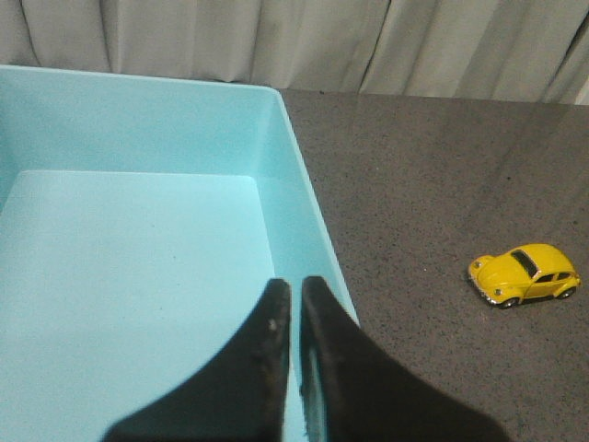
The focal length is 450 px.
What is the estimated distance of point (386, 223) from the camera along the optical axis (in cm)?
46.8

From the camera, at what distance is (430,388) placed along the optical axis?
6.5cm

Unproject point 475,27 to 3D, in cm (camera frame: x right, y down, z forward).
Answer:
(25.8, -25.1, 65.6)

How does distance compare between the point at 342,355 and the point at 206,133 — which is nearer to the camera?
the point at 342,355

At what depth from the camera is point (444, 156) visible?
0.593 m

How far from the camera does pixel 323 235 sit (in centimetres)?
28.1

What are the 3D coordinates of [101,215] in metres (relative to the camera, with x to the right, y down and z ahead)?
(-0.166, 0.011, 0.391)

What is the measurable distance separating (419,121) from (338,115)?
0.405ft

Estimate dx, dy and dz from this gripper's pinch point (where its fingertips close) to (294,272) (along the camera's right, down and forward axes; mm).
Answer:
(0, 18, 215)

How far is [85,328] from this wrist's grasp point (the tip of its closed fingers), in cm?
24.8

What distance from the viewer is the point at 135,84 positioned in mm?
383

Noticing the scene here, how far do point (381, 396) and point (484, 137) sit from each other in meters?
0.657

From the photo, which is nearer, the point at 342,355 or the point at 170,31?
the point at 342,355

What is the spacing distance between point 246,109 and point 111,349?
8.99 inches

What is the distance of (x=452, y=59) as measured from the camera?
693mm

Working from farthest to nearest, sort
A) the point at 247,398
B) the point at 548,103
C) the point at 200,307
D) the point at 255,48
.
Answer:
the point at 548,103 > the point at 255,48 > the point at 200,307 > the point at 247,398

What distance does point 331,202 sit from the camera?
1.557 feet

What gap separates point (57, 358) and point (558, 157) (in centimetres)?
66.0

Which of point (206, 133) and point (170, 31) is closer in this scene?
point (206, 133)

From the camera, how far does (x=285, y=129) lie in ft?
1.223

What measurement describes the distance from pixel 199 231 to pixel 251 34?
1.011 feet

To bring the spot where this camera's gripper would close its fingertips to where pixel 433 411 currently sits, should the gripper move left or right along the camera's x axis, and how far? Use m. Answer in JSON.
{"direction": "right", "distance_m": 0.017}

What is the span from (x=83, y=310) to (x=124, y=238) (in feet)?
0.241

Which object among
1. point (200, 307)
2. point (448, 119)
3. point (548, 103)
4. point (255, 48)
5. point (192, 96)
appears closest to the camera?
point (200, 307)

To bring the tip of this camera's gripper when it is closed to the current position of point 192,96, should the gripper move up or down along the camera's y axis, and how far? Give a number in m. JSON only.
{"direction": "up", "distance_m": 0.126}

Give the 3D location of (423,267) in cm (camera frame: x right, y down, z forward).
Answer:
(12.1, 6.1, 42.9)

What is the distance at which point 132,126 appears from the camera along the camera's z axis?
407 mm
